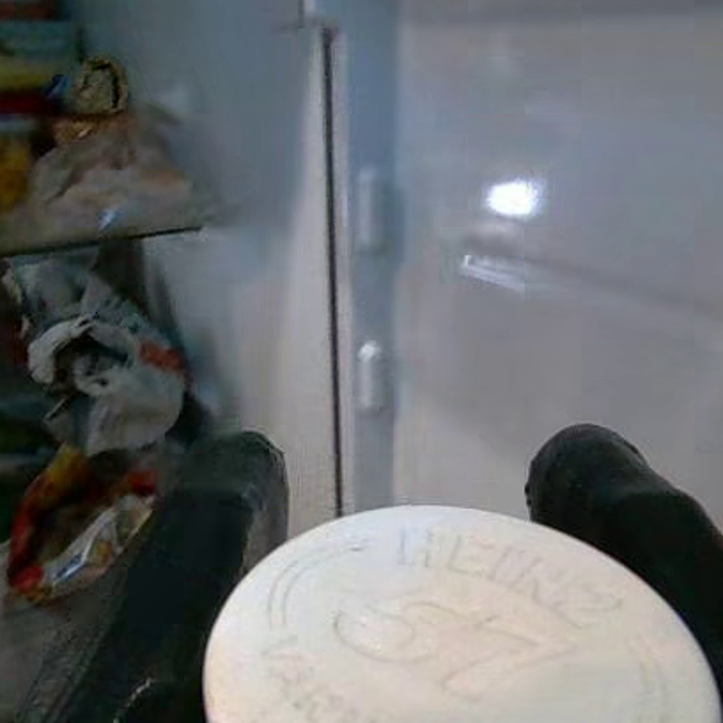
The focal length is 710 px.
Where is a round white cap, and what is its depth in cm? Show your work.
Pixel: (435, 677)
Endpoints: (206, 678), (711, 678)
Size in pixels = 711 - 206 = 505 px
True size ≈ 4.0 cm
Depth = focal length × true size / size in pixels = 710 × 4.0 / 505 = 5.6 cm
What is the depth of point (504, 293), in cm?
27.4
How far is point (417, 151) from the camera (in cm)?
29.6
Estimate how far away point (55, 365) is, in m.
0.52
